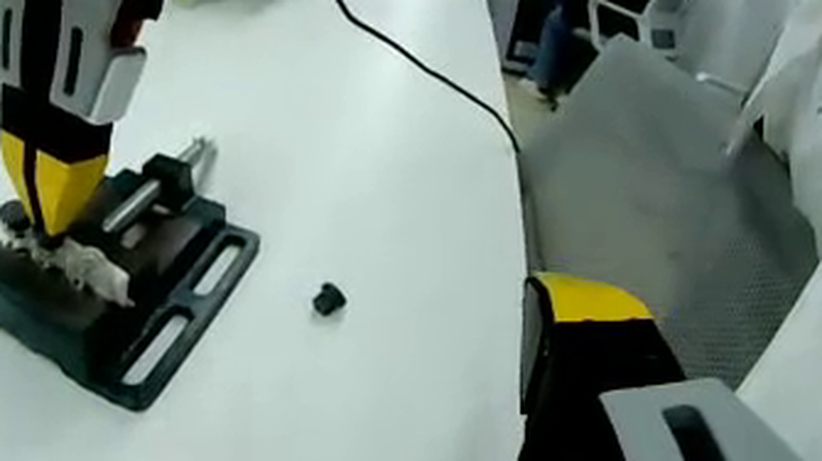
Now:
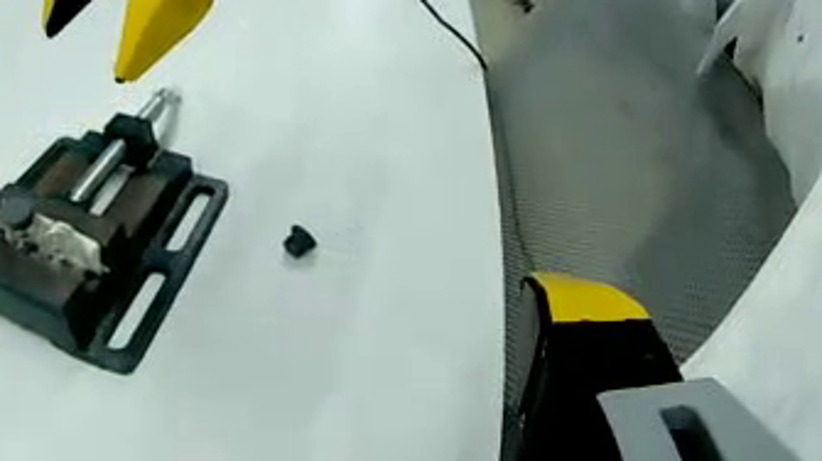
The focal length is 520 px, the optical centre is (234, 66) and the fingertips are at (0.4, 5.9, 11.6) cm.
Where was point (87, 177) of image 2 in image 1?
[120, 211]
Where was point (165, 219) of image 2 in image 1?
[195, 263]
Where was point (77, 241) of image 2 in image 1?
[105, 270]
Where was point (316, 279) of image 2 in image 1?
[342, 337]
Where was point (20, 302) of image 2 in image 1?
[36, 325]
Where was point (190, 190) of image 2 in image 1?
[221, 238]
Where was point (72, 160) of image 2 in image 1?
[105, 193]
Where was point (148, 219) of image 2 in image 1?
[178, 260]
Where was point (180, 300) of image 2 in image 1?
[203, 344]
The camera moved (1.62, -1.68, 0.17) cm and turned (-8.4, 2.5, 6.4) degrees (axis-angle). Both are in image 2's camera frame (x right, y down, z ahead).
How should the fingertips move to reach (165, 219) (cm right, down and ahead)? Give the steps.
Match in image 1: (195, 263)
Lens distortion: too large to triangulate
Depth by eye ≈ 30.8 cm
Right of the camera ≈ -4.2 cm
Down from the camera ≈ 9.5 cm
Offset = (right, down, depth) − fingertips = (-4.2, 9.5, 30.8) − (0.4, 5.9, 11.6) = (-4.6, 3.6, 19.2) cm
Would the fingertips close on that exact spot? no
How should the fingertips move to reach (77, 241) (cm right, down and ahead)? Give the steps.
Match in image 1: (105, 270)
Lens distortion: too large to triangulate
Depth by eye ≈ 24.1 cm
Right of the camera ≈ -7.9 cm
Down from the camera ≈ 8.8 cm
Offset = (right, down, depth) − fingertips = (-7.9, 8.8, 24.1) − (0.4, 5.9, 11.6) = (-8.3, 2.9, 12.5) cm
Would the fingertips close on that exact spot? no
